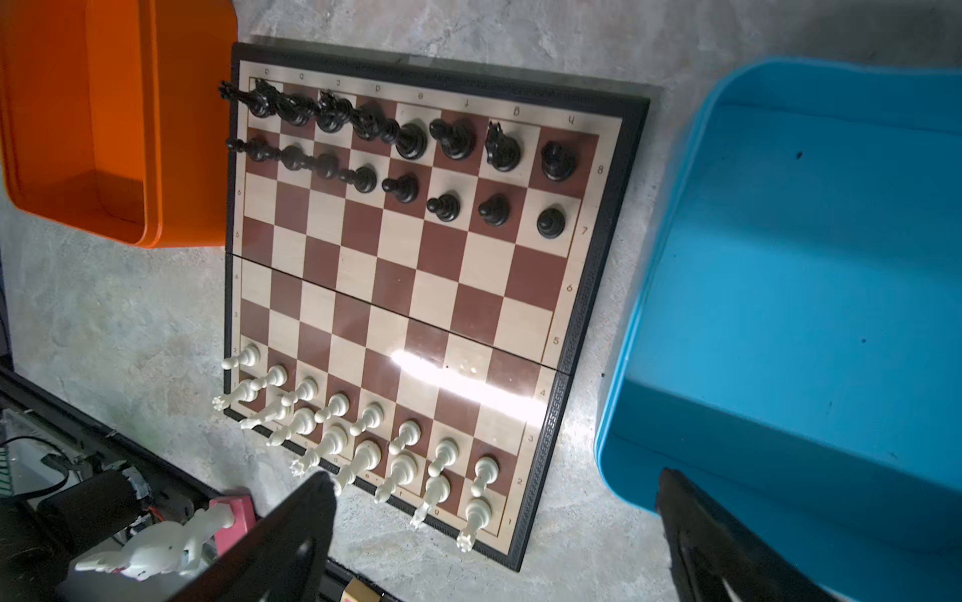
**Question:** What's the fingertip-to-target distance if the target is the board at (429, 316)? (Unit: cm)
**Answer:** about 14.3 centimetres

**Question:** What about the black pawn at (402, 186), within 40 centimetres of the jaw tips? True or false?
**Answer:** true

**Question:** Left or right of the gripper: the blue tray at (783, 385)?
**Answer:** right

